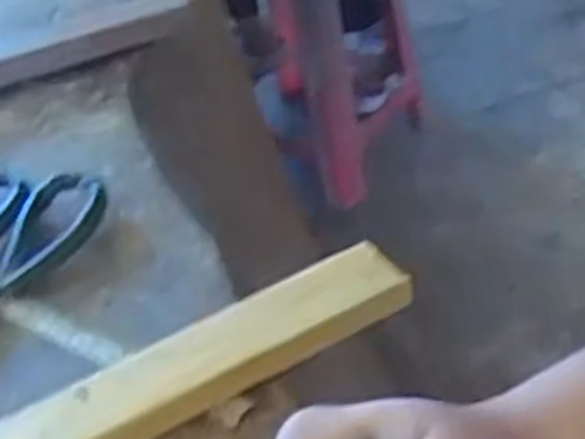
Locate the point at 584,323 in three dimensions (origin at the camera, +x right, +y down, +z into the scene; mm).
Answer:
(459, 163, 1522)

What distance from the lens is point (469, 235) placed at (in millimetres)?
1688

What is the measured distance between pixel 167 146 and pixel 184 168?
0.096 ft

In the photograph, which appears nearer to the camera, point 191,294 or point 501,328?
point 191,294

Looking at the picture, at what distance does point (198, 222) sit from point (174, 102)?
206 millimetres

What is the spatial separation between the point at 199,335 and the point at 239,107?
1.271 ft

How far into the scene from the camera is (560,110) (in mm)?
1995

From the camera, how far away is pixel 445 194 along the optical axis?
178.8 centimetres

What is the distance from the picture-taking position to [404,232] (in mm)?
1694

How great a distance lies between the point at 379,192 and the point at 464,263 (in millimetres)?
239

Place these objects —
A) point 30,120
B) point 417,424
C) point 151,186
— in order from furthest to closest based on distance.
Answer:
point 30,120 → point 151,186 → point 417,424

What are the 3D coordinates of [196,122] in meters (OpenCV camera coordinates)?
(-0.074, -0.076, 0.790)

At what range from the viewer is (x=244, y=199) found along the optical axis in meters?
0.681

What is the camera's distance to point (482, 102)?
204.5 centimetres

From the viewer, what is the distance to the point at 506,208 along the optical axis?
1.745m

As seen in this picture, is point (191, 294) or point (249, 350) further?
point (191, 294)

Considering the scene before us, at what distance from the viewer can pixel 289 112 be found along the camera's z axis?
199.8 centimetres

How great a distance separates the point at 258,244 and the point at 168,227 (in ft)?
0.182

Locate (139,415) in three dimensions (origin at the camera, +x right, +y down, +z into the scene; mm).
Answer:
(-71, 92, 468)

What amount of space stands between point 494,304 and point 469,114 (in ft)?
1.887

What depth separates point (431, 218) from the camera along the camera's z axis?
5.663ft

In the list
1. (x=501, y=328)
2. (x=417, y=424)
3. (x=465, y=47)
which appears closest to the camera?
(x=417, y=424)

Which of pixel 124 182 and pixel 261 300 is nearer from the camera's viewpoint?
pixel 261 300
